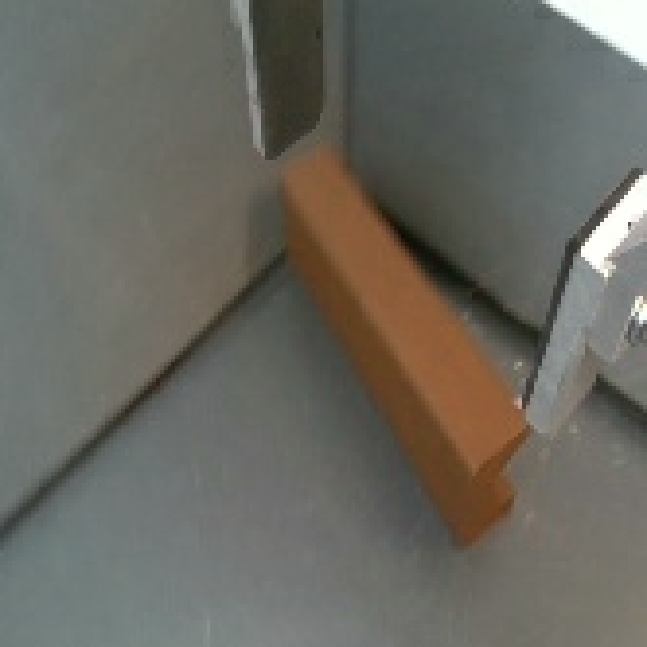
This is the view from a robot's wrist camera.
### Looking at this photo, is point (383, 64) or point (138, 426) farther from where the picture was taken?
Point (383, 64).

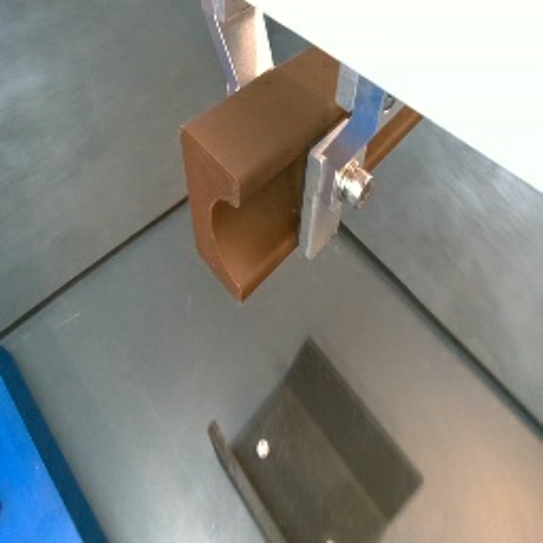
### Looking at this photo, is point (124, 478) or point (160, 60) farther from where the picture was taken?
Point (160, 60).

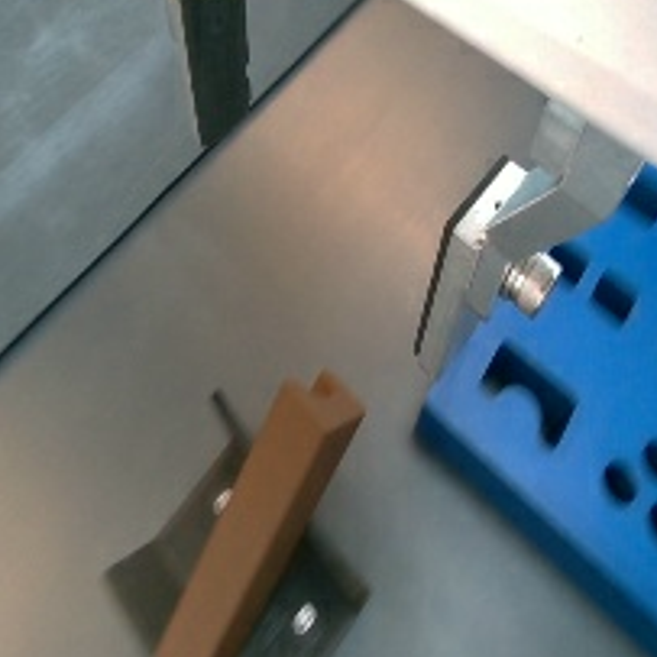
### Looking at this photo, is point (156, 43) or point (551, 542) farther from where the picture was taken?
Point (156, 43).

